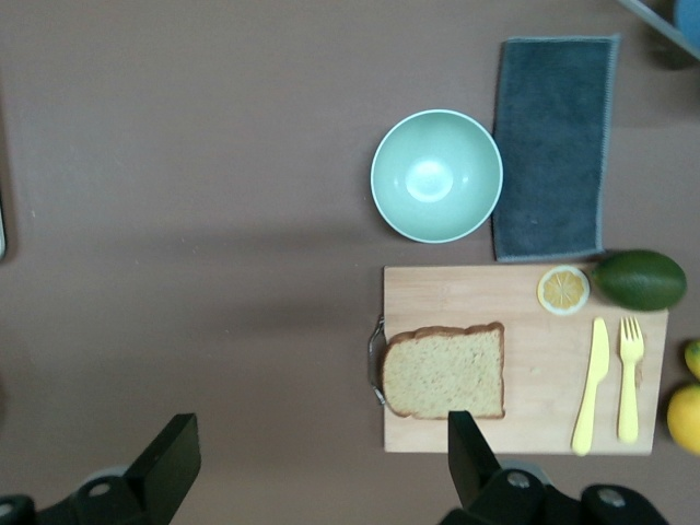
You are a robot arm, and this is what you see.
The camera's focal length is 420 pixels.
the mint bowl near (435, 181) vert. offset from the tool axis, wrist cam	12 centimetres up.
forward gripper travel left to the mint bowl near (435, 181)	32 centimetres.
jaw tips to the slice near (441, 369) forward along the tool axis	32 centimetres.
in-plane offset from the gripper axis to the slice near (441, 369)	12 centimetres right and 10 centimetres down.
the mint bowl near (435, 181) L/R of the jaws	Right.
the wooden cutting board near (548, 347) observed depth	50 centimetres.
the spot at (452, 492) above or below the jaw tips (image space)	Below.
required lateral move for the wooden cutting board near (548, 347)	Right.
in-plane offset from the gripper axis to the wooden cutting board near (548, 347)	25 centimetres right and 8 centimetres down.
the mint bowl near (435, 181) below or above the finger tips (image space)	Above.
